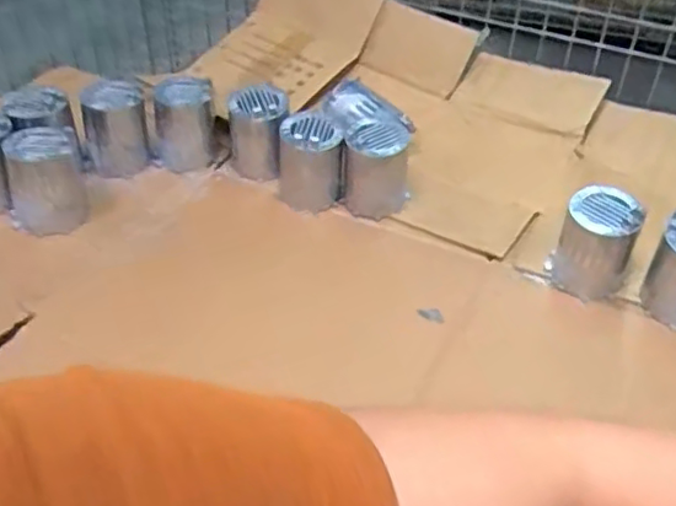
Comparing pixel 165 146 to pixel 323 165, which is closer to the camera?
pixel 323 165

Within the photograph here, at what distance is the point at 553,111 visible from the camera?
4.034 ft

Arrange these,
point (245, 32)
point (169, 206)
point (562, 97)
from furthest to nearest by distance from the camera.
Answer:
point (245, 32) > point (562, 97) > point (169, 206)

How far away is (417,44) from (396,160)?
1.178ft

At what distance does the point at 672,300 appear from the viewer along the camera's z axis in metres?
0.823

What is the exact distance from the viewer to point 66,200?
102.5 cm

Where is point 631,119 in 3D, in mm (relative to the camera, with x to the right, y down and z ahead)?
(484, -220, 1173)

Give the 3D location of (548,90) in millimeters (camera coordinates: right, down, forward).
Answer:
(360, -278, 1216)

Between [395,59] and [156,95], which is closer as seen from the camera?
[156,95]

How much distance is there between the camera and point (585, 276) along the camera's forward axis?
2.872 feet

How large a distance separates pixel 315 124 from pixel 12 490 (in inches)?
33.31

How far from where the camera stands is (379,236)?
1.002 m

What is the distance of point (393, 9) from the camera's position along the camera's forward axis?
4.089 feet

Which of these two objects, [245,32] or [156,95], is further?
[245,32]

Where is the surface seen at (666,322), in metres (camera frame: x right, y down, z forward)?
(0.389, 0.082, 0.842)

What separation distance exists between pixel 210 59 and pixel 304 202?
51.6 centimetres

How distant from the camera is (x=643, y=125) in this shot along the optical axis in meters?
1.161

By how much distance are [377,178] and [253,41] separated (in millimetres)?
514

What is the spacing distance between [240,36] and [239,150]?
349 millimetres

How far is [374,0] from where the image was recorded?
1328 millimetres

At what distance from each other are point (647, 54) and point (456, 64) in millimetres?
304

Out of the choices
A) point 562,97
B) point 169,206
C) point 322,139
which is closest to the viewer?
point 322,139

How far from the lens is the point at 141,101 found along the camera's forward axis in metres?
1.051
